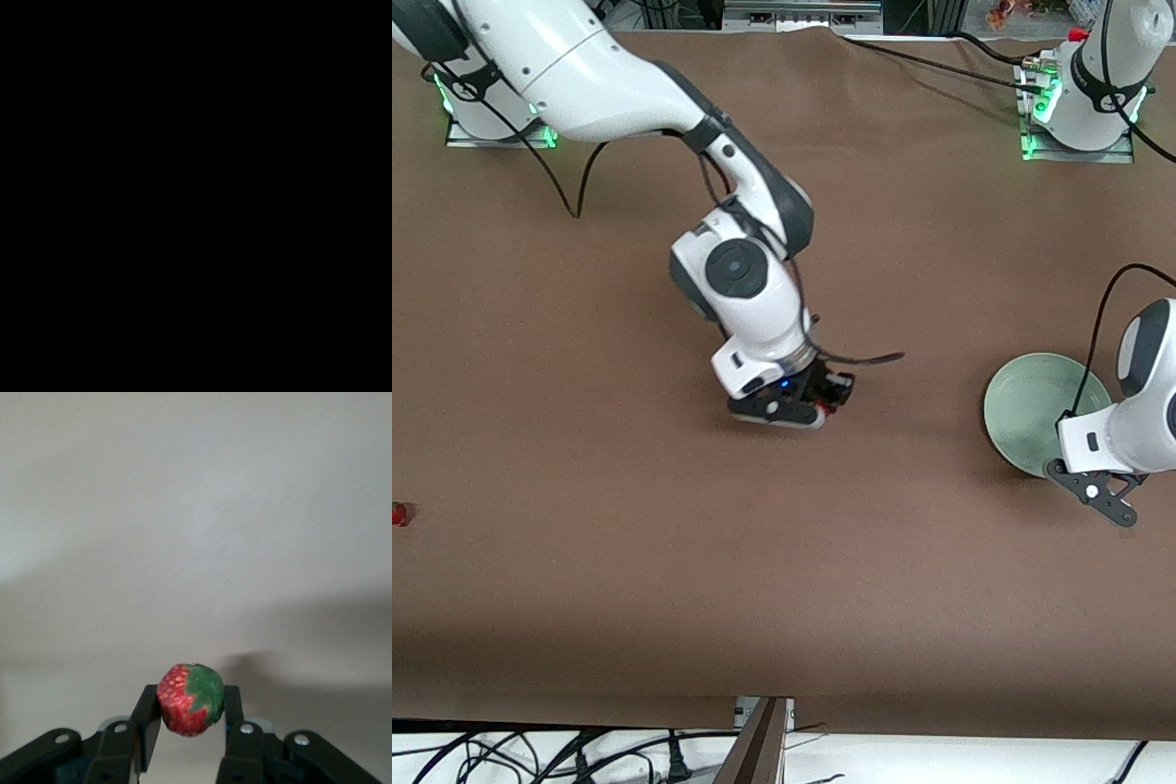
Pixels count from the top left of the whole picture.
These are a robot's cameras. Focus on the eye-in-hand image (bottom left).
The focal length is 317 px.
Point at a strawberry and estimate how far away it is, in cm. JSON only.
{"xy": [189, 699], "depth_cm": 13.9}
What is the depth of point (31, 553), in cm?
24.8
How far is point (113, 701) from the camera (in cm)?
23.7
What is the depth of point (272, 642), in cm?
19.7
